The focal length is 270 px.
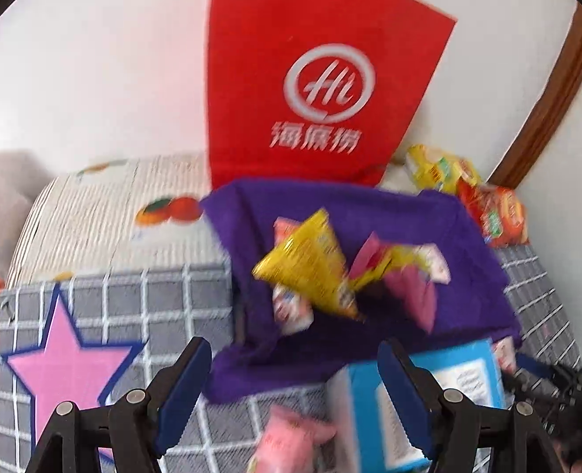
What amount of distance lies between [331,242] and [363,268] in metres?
0.08

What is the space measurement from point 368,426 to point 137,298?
0.726 feet

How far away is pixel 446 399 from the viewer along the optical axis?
6.3cm

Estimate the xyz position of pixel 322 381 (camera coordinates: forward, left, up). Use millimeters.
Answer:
(197, -26, -116)

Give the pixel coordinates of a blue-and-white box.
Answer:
(389, 411)

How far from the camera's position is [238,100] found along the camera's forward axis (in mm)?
226

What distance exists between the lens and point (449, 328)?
25.4 cm

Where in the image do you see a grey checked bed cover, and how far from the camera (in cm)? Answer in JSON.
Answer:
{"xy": [167, 307], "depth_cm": 22.1}

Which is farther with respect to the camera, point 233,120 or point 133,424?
point 233,120

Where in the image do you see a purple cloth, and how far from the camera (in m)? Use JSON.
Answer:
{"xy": [343, 211], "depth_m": 0.320}

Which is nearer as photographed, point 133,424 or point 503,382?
point 133,424

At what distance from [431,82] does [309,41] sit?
11.28 inches

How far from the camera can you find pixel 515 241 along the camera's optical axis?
1.194 feet

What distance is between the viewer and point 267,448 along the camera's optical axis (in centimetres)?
15.2

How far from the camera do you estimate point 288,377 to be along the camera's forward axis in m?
0.17

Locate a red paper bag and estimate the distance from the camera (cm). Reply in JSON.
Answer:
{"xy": [322, 73], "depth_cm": 21.4}

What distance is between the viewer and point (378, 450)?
0.13 meters

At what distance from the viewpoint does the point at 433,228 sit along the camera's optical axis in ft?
1.12

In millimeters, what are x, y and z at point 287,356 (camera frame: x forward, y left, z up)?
(196, 3, -92)

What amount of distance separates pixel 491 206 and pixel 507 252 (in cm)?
10.1

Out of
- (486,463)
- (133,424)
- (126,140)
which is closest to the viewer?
(133,424)

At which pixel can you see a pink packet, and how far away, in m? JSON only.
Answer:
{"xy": [287, 453], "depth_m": 0.147}
